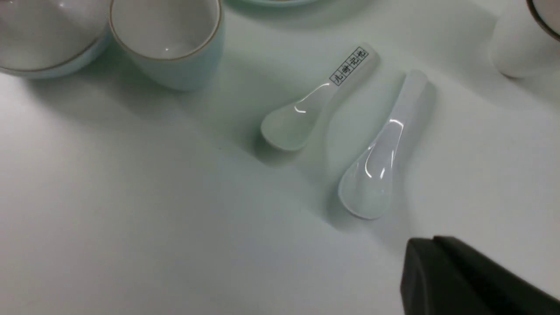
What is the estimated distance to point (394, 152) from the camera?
1.066 ft

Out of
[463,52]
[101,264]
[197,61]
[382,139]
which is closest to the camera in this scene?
[197,61]

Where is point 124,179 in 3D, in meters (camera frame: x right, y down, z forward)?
(-0.126, 0.011, 0.306)

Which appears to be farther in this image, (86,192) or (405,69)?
(405,69)

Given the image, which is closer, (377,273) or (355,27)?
(377,273)

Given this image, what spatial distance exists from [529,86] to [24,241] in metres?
0.425

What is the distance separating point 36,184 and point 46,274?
68mm

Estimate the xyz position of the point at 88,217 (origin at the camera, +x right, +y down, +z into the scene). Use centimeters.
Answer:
(-14.9, 3.9, 29.7)

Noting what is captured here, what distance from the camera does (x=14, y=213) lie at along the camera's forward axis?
29.5 centimetres

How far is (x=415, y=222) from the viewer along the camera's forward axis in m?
0.311

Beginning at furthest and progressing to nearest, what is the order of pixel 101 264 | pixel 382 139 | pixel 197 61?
1. pixel 382 139
2. pixel 101 264
3. pixel 197 61

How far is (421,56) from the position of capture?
34.9 centimetres

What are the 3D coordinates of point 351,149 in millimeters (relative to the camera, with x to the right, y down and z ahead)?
(51, -13, 324)

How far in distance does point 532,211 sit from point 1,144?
42.1 cm

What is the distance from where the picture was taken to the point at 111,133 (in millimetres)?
315

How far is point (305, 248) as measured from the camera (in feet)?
0.985

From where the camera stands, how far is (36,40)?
1.090ft

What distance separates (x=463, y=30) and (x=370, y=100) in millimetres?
112

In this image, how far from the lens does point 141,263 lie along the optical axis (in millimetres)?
291

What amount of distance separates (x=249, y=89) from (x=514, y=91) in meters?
0.229

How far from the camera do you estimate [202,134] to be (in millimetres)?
319

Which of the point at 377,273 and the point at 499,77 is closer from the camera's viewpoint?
the point at 377,273
